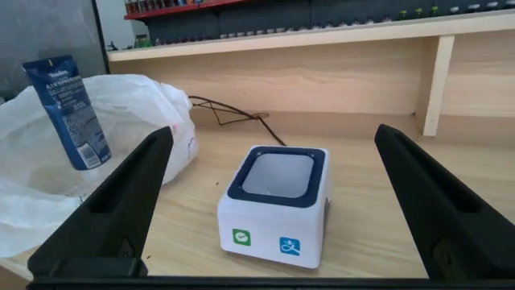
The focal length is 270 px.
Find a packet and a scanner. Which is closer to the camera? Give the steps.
Packet: pixel (69, 109), depth ≈ 37.4 cm
Scanner: pixel (277, 205), depth ≈ 23.3 cm
Depths: 23.3 < 37.4
Closer to the camera: scanner
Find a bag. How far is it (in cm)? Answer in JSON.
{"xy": [33, 185], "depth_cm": 40.7}
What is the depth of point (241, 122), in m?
0.591
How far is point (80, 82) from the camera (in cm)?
40.7
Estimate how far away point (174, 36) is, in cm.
203.3
